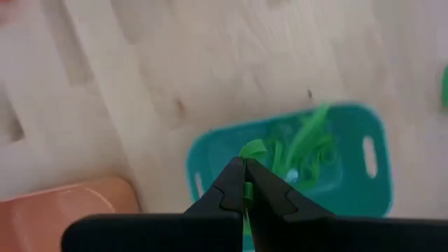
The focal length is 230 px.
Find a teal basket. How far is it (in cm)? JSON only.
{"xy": [350, 189], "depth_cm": 21.2}
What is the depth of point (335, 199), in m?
0.216
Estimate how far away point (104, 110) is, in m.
0.234
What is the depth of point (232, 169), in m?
0.089
